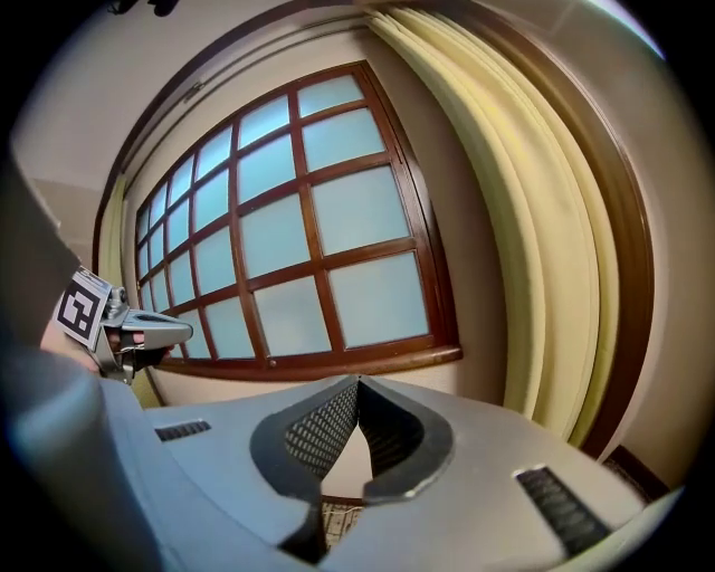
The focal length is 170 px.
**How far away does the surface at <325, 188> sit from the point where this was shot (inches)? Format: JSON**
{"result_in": 16.2}

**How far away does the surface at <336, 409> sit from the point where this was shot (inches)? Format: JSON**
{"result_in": 3.1}

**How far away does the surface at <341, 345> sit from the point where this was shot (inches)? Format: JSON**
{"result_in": 17.3}

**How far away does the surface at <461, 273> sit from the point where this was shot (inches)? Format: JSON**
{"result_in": 14.7}

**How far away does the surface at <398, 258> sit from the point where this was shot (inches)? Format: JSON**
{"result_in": 16.0}

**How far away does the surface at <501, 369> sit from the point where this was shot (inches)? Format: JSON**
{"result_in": 14.5}

